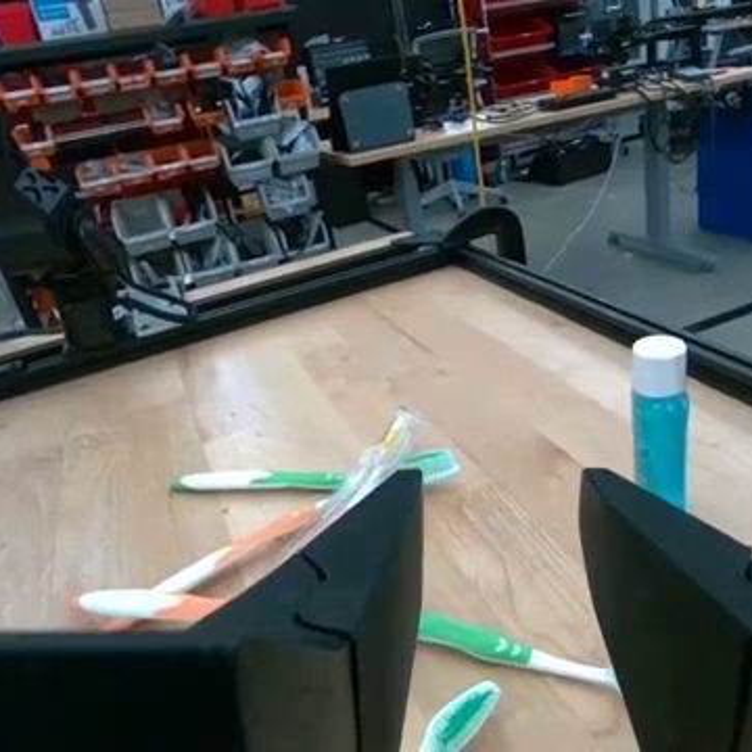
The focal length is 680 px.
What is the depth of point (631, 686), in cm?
8.5
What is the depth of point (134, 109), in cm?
204.2
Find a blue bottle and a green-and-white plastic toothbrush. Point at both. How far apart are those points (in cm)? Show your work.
Blue bottle: pixel (656, 351), depth ≈ 29.2 cm
Green-and-white plastic toothbrush: pixel (466, 638), depth ≈ 27.5 cm
Difference across the image ≈ 14.3 cm
Depth difference = 29.2 - 27.5 = 1.7 cm
Straight-line distance = sqrt(difference across the image^2 + depth difference^2) = sqrt(14.3^2 + 1.7^2) = 14.4 cm
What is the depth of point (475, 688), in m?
0.24
